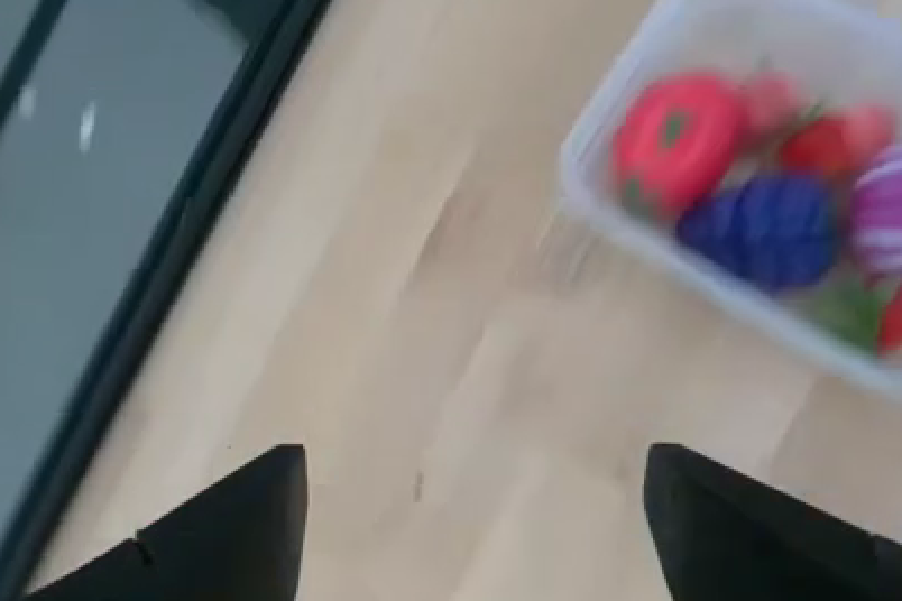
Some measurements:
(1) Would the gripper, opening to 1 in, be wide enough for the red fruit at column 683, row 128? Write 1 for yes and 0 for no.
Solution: 0
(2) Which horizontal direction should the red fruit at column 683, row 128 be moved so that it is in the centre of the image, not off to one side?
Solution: Left.
